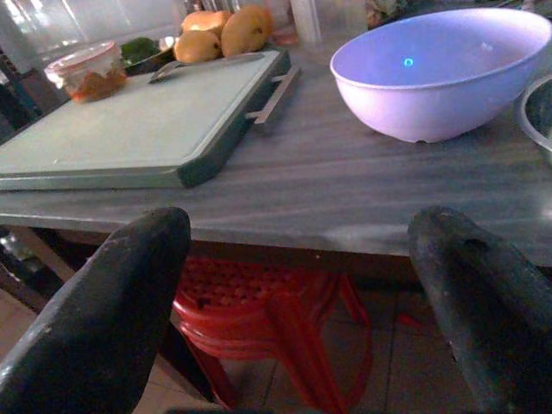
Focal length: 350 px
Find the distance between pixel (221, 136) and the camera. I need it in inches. about 12.1 inches
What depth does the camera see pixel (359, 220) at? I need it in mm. about 211 millimetres
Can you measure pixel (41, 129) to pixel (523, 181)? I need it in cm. about 56.3 centimetres
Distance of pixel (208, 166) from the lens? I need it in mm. about 291 millimetres
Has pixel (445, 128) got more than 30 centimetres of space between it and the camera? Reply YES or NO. NO
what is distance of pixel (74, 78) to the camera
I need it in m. about 0.495 metres
